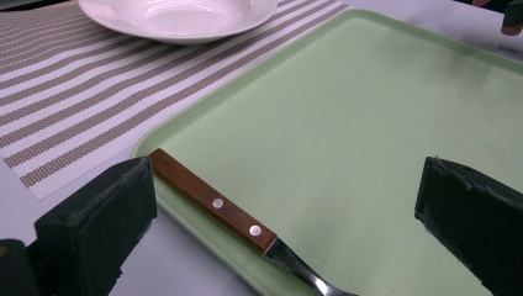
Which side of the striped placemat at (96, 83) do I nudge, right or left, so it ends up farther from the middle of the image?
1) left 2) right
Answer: 2
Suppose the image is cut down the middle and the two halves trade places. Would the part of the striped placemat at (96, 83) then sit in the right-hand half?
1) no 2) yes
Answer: 2
